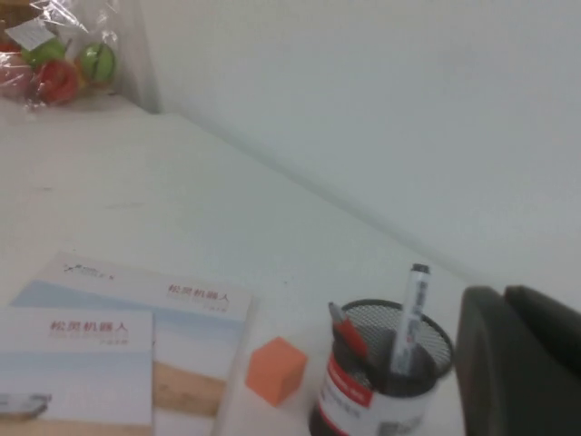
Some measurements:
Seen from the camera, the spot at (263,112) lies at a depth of 36.0 in.
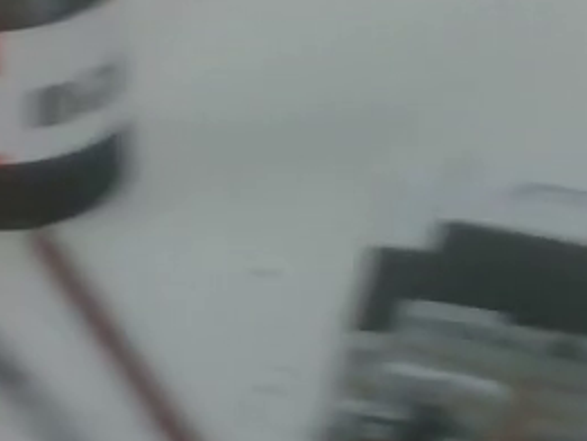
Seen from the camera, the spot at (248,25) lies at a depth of 26.7 in.
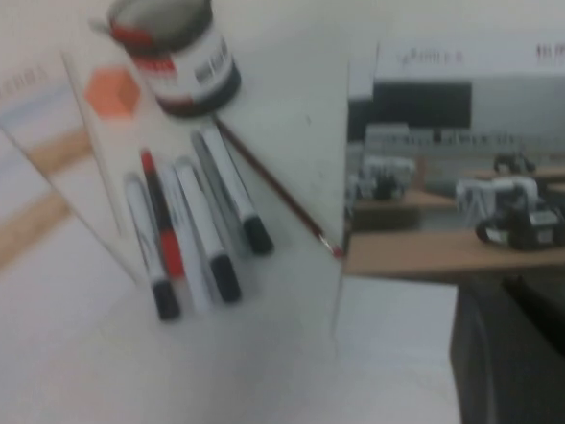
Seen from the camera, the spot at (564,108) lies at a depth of 17.9 in.
